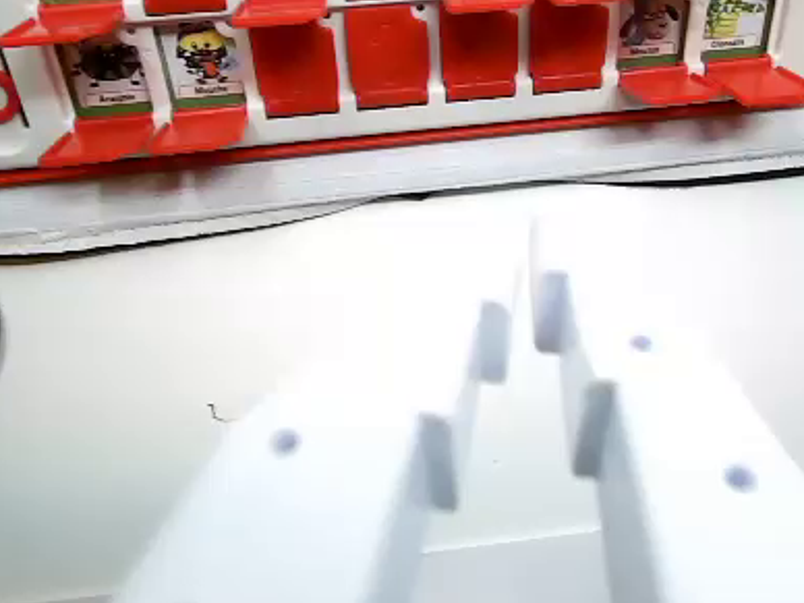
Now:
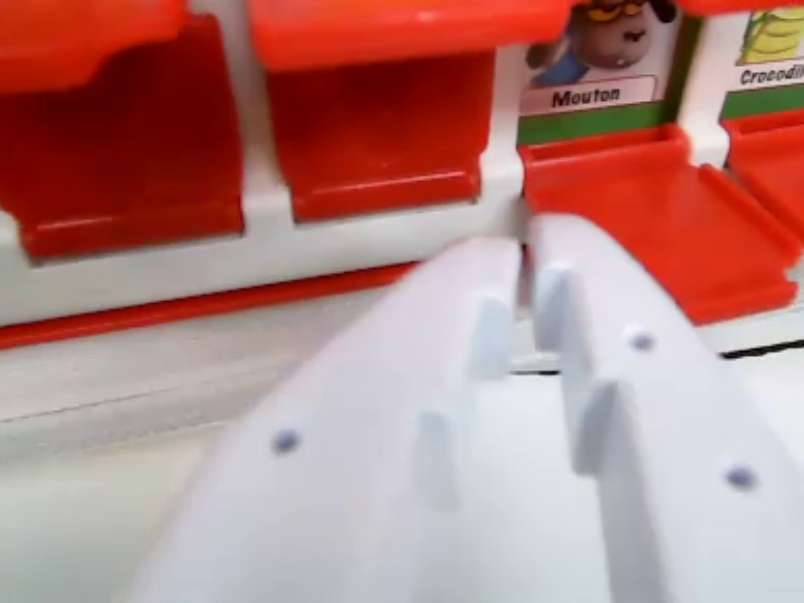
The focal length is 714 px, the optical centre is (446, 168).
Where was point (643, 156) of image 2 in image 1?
[669, 71]
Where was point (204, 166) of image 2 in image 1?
[506, 67]
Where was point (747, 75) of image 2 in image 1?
[714, 43]
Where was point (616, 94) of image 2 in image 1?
[657, 49]
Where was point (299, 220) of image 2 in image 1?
[534, 91]
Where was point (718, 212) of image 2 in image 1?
[695, 86]
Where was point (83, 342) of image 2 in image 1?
[450, 143]
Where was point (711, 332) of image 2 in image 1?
[711, 167]
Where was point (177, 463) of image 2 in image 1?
[475, 206]
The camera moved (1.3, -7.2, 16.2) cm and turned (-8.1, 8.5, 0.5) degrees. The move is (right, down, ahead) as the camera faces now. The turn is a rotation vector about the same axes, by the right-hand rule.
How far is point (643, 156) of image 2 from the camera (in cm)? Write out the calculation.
Same point in image 1: (669, 71)
Lens distortion: small
Corrected for the turn = (669, 71) rotated by (8.1, -8.5, -0.5) degrees = (560, -31)
Parallax in y = -31 - 156 = -187 px
Pixels from centre = -31 - 168 = -199 px
Depth = (focal length * move down - pixels from centre * move ahead) / parallax = (714 * (-7.2) - (-199) * 16.2) / (-187) = (-5140.8 - (-3223.8)) / (-187) = -1917 / (-187) = 10.3 cm
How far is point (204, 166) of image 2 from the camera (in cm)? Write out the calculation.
Same point in image 1: (506, 67)
Lens distortion: small
Corrected for the turn = (506, 67) rotated by (8.1, -8.5, -0.5) degrees = (399, -39)
Parallax in y = -39 - 166 = -205 px
Pixels from centre = -39 - 168 = -207 px
Depth = (focal length * move down - pixels from centre * move ahead) / parallax = (714 * (-7.2) - (-207) * 16.2) / (-205) = (-5140.8 - (-3353.4)) / (-205) = -1787.4 / (-205) = 8.7 cm
